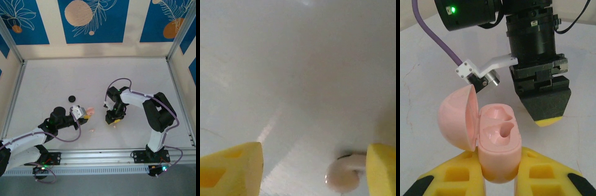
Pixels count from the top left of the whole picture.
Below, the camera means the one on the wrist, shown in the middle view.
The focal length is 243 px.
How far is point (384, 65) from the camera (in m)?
0.077
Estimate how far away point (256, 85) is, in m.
0.106
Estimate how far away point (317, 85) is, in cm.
9.2
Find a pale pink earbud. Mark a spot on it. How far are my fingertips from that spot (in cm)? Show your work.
Where the fingertips would meet: pixel (314, 153), depth ≈ 9.4 cm
Pale pink earbud: pixel (343, 175), depth ≈ 11.0 cm
Forward = object depth - fingertip depth = 11.0 - 9.4 = 1.6 cm
Right of the fingertips ≈ 1.4 cm
Down from the fingertips ≈ 1.6 cm
Distance = sqrt(forward^2 + right^2 + down^2) = sqrt(1.6^2 + 1.4^2 + 1.6^2) = 2.7 cm
